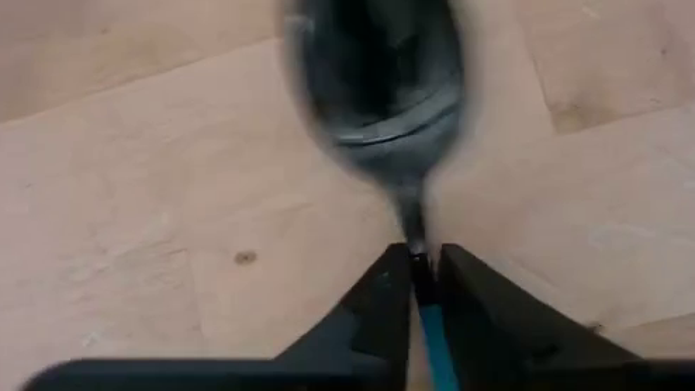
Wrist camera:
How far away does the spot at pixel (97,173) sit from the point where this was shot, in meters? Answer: 0.116
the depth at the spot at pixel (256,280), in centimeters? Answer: 10.5
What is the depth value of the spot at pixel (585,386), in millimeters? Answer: 41
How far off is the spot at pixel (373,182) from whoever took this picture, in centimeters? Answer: 10.1
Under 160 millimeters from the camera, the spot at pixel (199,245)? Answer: Yes
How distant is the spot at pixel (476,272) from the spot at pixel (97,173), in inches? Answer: 3.7
